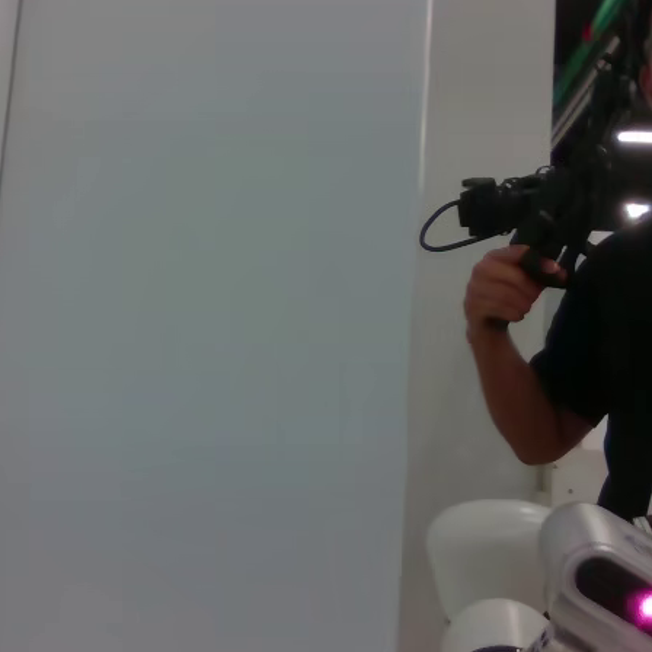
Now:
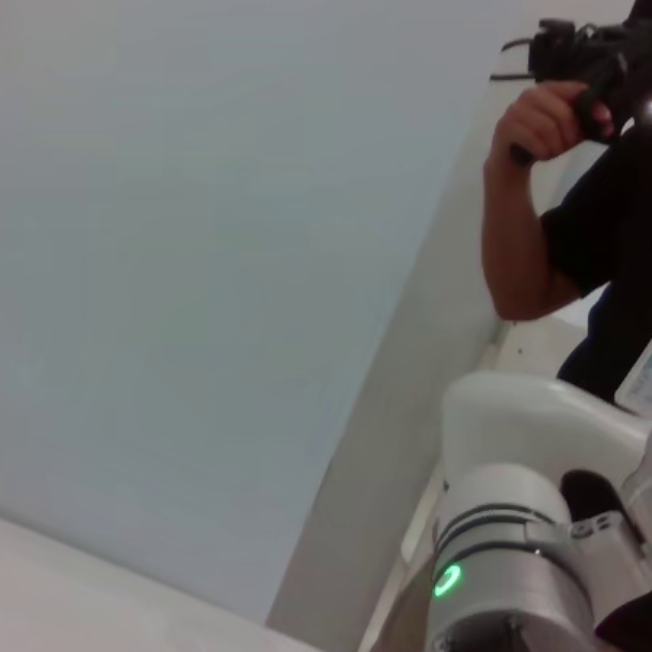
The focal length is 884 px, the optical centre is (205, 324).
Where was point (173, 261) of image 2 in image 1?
[202, 515]
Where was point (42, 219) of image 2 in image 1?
[76, 512]
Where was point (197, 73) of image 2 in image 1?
[175, 347]
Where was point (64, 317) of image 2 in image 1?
[118, 598]
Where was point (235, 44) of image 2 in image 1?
[199, 315]
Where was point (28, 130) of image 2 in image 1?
[45, 438]
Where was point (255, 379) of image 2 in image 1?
[309, 605]
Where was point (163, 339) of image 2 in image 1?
[213, 592]
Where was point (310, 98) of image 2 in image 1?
[277, 339]
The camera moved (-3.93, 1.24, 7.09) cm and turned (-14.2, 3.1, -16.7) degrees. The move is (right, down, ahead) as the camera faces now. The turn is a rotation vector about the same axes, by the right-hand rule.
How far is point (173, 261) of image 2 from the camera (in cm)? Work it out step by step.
In image 1: (202, 515)
Lens distortion: small
With the camera's turn undone = (202, 515) rotated by (14.2, -3.1, 16.7) degrees = (133, 281)
Shift in x = 133 − 173 = -40 px
Pixels from centre = 133 − 205 = -72 px
Depth = (focal length × move right − pixels from centre × move ahead) ÷ shift = (884 × (-3.93) − (-72) × 7.09) ÷ (-40) = (-3474.12 − (-510.48)) ÷ (-40) = -2963.64 ÷ (-40) = 74.1 cm
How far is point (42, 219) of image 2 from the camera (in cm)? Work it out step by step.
In image 1: (76, 512)
Lens distortion: small
With the camera's turn undone = (76, 512) rotated by (14.2, -3.1, 16.7) degrees = (13, 242)
Shift in x = 13 − 42 = -29 px
Pixels from centre = 13 − 205 = -192 px
Depth = (focal length × move right − pixels from centre × move ahead) ÷ shift = (884 × (-3.93) − (-192) × 7.09) ÷ (-29) = (-3474.12 − (-1361.28)) ÷ (-29) = -2112.84 ÷ (-29) = 72.9 cm
